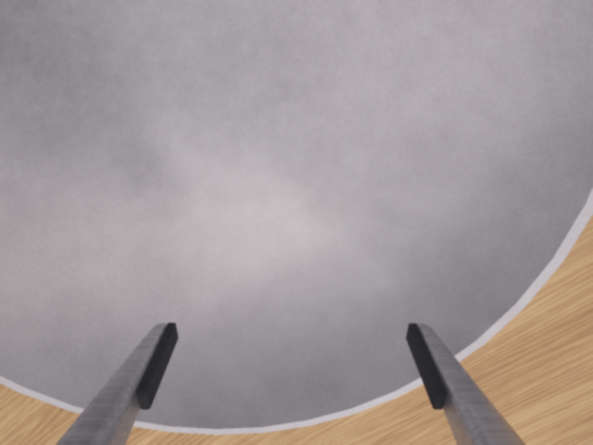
(1) Find the real distance, not the image one, between the bowl at (280, 193) and the surface at (242, 57). Report lengths in cm. Just the number.
Solution: 4.6
(2) What's the depth to the bowl at (280, 193) in cm? Just the number.
Solution: 12.6
(3) Is distance camera to the surface at (170, 311) smaller than 20 centimeters?
Solution: Yes
